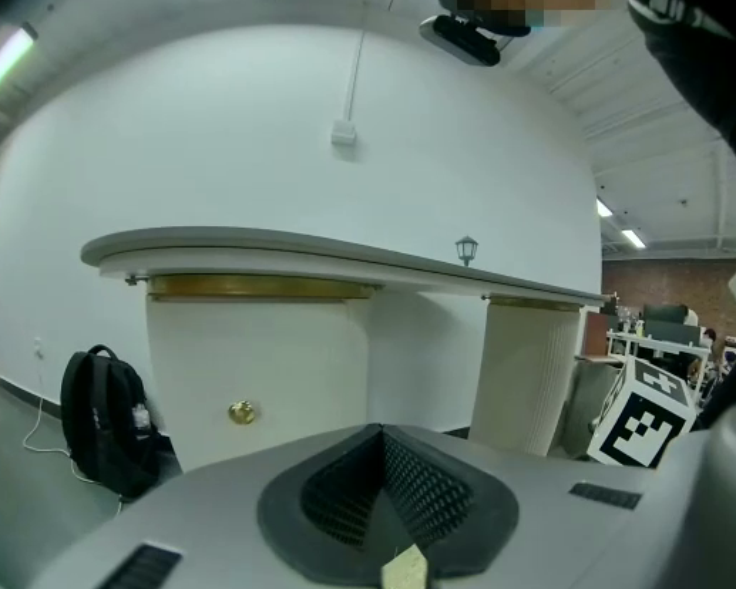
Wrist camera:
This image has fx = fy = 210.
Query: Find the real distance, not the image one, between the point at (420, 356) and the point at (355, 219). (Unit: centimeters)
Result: 58.1 centimeters
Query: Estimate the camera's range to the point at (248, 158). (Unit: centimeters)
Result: 68.9 centimeters
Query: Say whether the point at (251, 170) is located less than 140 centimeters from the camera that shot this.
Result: Yes
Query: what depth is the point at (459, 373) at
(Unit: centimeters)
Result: 85.2 centimeters
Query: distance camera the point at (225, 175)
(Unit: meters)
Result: 0.675 meters
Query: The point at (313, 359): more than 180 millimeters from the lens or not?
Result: Yes
